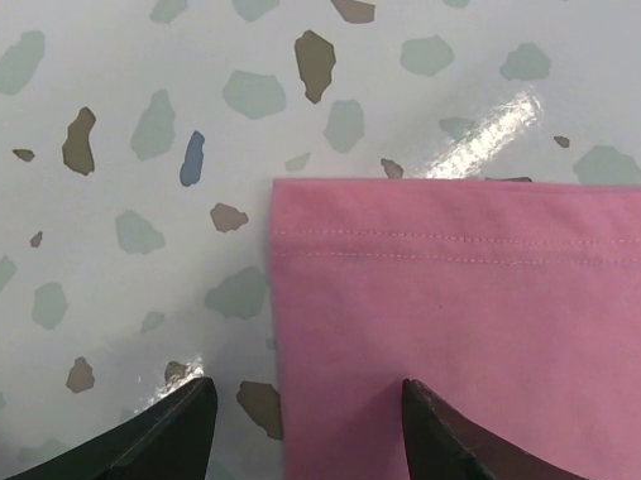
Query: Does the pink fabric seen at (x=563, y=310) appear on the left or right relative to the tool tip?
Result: The pink fabric seen at (x=563, y=310)? right.
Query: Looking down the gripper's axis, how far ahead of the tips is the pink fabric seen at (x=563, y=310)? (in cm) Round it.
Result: 2 cm forward.
